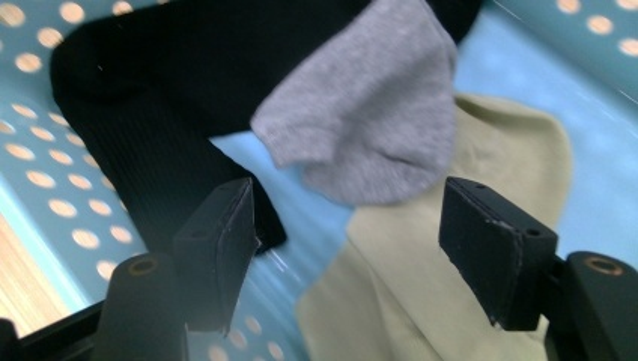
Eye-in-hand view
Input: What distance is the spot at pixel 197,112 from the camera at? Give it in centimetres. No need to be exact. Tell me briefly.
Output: Roughly 18 centimeters.
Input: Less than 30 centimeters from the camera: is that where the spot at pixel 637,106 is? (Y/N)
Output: Y
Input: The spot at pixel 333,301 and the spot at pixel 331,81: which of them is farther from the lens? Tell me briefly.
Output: The spot at pixel 333,301.
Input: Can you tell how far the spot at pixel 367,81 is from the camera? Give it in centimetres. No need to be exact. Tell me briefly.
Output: Somewhere near 13 centimeters.
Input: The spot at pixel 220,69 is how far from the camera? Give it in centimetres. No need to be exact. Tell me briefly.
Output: The depth is 18 centimeters.
